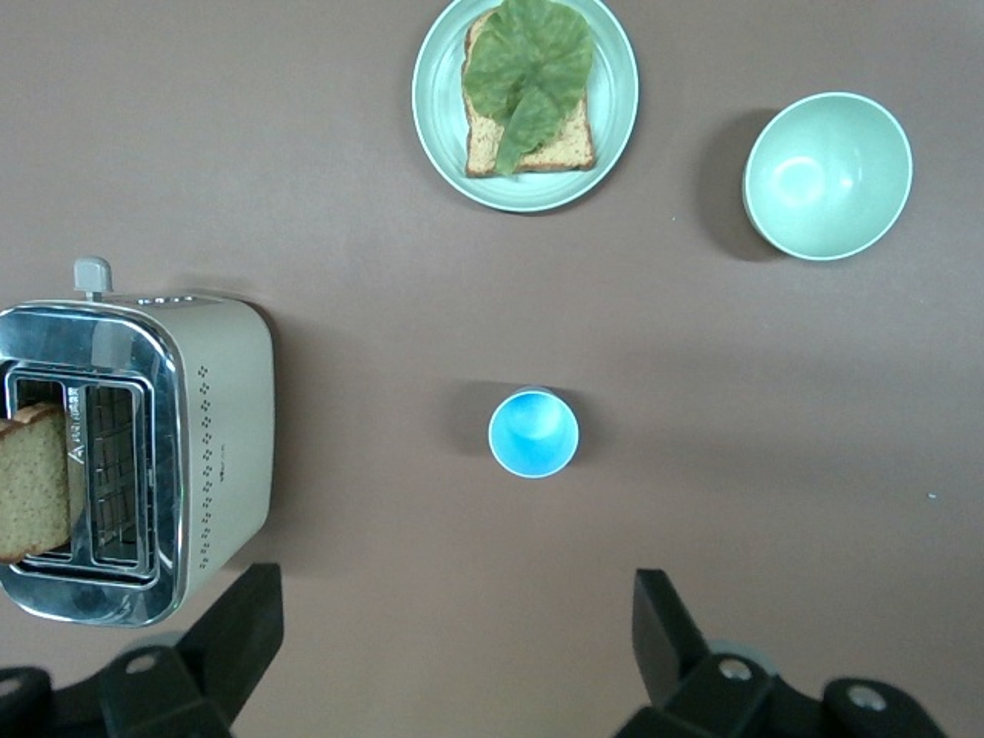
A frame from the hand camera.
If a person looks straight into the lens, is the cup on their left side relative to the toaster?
yes
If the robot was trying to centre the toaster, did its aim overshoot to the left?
no
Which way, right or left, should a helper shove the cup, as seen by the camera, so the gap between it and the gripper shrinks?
left
